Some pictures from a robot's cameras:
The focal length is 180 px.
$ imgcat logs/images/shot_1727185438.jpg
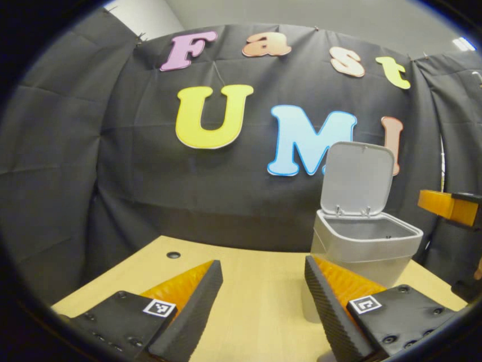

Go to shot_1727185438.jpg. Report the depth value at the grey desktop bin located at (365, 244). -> 23.0 cm
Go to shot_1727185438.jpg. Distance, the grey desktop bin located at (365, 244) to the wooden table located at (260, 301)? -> 37.4 cm
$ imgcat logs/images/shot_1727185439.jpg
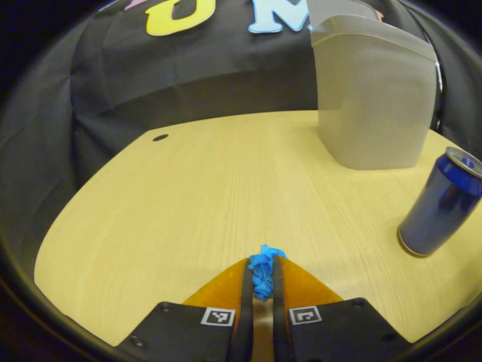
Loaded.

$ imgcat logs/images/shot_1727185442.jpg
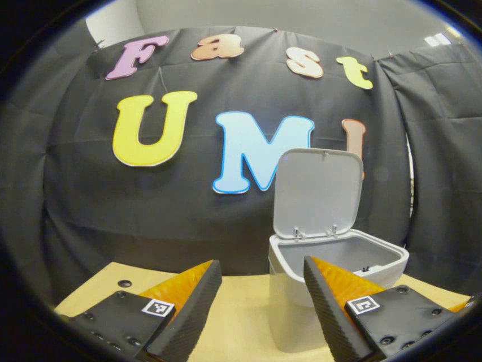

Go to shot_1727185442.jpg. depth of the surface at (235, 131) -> 63.0 cm
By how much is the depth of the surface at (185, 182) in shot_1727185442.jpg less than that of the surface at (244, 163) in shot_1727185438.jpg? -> 12.0 cm
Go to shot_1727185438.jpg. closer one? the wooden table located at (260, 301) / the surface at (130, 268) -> The wooden table located at (260, 301)
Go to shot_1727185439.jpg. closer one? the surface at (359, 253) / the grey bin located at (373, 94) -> The surface at (359, 253)
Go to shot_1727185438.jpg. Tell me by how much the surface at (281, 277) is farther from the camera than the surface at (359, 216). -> 11.5 cm
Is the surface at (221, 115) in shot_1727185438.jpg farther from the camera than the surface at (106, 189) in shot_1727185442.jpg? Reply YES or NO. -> YES
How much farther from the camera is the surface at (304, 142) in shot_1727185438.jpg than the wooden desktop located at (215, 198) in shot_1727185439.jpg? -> 43.1 cm
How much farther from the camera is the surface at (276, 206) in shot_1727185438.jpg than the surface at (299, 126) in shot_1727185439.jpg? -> 27.1 cm
